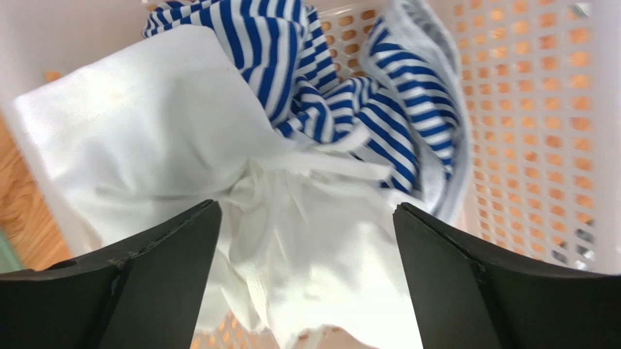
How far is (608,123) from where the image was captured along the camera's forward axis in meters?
0.141

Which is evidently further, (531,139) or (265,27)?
(531,139)

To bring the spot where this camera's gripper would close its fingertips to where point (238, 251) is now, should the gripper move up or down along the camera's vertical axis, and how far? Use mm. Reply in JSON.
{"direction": "down", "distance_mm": 22}

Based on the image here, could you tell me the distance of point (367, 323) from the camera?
0.170 metres

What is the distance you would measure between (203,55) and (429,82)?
11.8cm

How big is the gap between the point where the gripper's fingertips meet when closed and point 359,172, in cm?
3.3

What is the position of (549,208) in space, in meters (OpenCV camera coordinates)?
(0.145, 0.021, 0.184)

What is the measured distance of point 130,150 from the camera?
5.07 inches

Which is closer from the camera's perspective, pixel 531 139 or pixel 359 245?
pixel 359 245

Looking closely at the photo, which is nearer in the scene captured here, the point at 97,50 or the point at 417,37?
the point at 417,37

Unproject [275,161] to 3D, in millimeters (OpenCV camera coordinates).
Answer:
(-15, -6, 153)

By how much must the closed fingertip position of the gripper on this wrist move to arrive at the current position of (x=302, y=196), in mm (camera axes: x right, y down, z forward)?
(-1, -5, 11)

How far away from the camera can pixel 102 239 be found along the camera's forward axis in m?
0.136

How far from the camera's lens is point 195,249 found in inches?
4.78

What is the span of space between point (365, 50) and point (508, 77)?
0.086m

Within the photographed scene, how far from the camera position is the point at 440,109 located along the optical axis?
0.573ft

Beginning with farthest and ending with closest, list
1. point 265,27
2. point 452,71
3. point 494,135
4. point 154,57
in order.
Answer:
point 494,135
point 452,71
point 265,27
point 154,57

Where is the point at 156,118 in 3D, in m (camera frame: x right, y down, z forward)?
(-0.061, -0.023, 0.128)

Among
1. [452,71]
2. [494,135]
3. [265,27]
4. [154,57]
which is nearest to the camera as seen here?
[154,57]

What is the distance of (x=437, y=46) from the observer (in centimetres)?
16.8

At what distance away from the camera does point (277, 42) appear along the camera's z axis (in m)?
0.149

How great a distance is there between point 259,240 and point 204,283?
3.5cm

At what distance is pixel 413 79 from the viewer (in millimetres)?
170

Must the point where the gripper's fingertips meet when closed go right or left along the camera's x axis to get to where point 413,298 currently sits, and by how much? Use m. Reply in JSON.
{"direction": "right", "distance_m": 0.043}

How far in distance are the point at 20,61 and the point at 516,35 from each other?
32.5 cm

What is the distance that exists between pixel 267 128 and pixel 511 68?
145 mm

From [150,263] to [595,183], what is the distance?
20.1cm
